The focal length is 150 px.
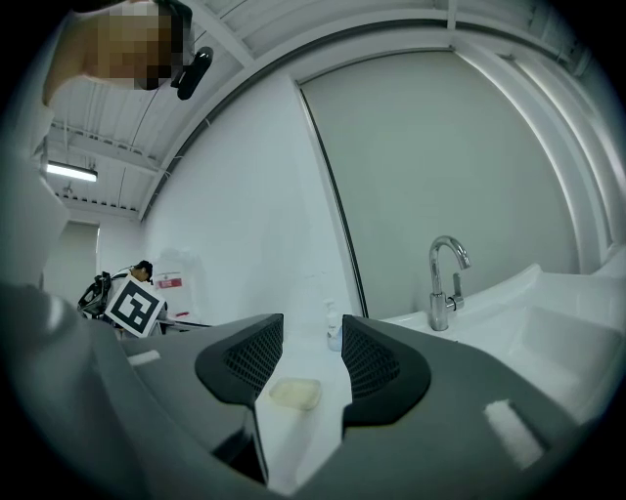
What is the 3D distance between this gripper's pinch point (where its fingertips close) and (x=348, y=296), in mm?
406

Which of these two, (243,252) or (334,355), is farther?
(243,252)

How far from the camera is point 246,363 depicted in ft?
0.191

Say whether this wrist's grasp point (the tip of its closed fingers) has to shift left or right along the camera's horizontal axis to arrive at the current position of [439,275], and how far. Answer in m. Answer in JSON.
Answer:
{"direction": "right", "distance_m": 0.344}

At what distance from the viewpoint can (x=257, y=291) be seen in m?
0.622

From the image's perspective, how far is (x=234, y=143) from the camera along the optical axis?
0.829 metres

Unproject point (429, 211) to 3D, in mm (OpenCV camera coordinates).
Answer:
(479, -141, 513)

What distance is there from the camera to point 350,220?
0.636 meters

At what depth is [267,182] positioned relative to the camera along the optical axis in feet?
2.150

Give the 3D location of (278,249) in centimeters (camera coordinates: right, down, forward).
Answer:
(-14.8, 1.7, 59.7)

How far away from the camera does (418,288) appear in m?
0.508

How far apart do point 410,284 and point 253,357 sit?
628 mm

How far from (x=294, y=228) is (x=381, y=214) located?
370 mm

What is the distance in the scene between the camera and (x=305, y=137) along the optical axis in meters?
0.600

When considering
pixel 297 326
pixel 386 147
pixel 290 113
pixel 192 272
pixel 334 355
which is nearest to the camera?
pixel 334 355

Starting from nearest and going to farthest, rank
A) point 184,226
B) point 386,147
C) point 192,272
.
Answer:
point 386,147
point 192,272
point 184,226

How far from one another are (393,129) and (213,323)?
1498 mm

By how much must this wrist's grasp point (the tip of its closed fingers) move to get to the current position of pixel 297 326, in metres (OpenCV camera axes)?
(-0.058, 0.267, 0.428)

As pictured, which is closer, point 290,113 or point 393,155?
point 393,155

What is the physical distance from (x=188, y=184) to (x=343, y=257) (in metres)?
1.527

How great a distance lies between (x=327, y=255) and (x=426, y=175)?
0.567 metres

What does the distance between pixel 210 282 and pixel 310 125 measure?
106.6 cm

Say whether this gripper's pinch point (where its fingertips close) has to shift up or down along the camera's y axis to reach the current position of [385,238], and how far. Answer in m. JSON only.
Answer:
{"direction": "up", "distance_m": 0.080}

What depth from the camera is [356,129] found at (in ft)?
2.155

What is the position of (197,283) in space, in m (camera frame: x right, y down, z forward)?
(-0.808, 0.266, 0.845)

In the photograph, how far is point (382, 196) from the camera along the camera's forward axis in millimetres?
591
